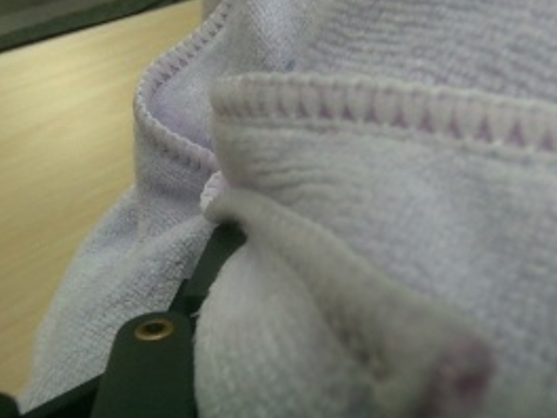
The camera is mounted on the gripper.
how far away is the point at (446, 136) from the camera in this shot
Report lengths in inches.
2.5 inches
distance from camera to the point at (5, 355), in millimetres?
258 millimetres
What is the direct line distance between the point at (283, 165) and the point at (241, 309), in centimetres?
2.4 centimetres
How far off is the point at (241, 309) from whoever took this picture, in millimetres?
74 millimetres
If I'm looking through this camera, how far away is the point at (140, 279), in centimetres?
10.3 centimetres
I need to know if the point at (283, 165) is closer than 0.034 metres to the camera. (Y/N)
N
